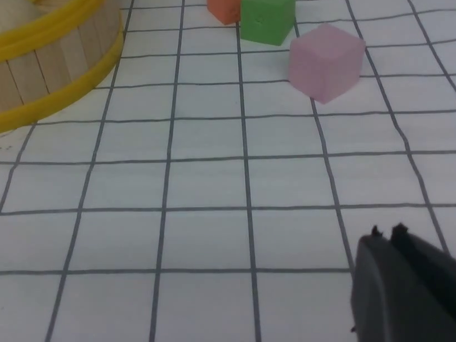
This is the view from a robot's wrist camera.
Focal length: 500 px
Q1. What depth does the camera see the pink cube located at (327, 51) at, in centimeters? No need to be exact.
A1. Approx. 33 centimeters

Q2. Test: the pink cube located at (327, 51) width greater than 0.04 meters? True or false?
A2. True

